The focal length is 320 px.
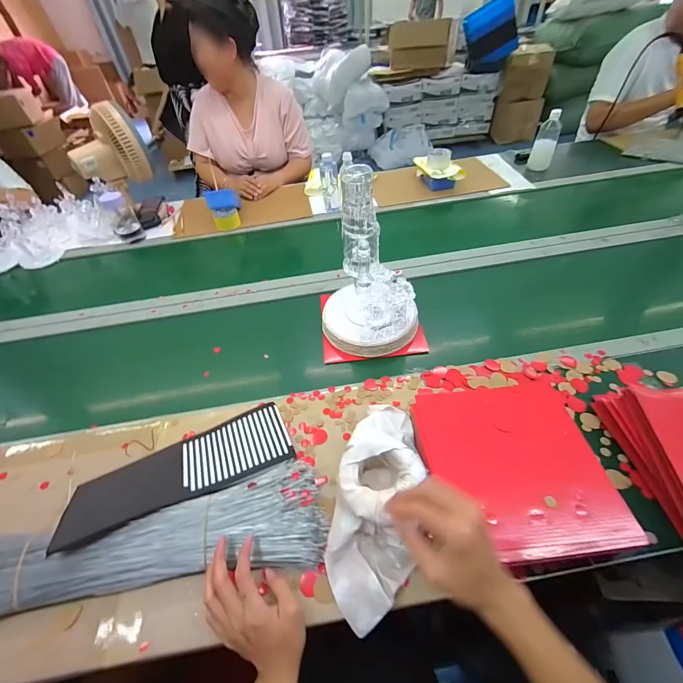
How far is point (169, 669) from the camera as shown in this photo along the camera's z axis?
27.50 inches

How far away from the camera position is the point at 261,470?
19.40 inches

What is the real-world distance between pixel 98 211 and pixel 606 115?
2.023m

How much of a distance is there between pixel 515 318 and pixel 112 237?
152.3cm

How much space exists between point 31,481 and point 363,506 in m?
0.557

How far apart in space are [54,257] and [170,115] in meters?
1.148

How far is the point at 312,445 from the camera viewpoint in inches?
21.84

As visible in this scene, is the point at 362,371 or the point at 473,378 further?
the point at 362,371

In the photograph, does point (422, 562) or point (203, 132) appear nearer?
point (422, 562)

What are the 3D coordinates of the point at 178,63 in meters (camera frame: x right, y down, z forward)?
(-0.769, -1.305, 1.520)

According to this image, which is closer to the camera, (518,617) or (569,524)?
(518,617)

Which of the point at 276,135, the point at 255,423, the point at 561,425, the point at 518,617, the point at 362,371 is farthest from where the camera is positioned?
the point at 276,135

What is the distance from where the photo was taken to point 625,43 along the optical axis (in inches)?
54.10

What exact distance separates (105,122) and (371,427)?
1.175m

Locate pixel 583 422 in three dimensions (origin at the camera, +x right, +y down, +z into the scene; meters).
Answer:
(0.403, 0.134, 0.538)

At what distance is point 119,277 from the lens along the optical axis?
122.2 cm

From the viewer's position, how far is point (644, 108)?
4.474ft

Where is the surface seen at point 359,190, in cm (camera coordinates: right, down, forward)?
(2.9, -24.4, 52.2)

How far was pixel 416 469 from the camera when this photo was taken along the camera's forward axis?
45.1 cm

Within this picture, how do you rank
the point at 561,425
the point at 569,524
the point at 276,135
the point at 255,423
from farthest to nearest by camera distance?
the point at 276,135 > the point at 255,423 > the point at 561,425 > the point at 569,524

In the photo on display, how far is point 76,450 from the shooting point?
555 mm

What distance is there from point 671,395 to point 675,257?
1.049 m

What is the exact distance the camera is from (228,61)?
1146mm
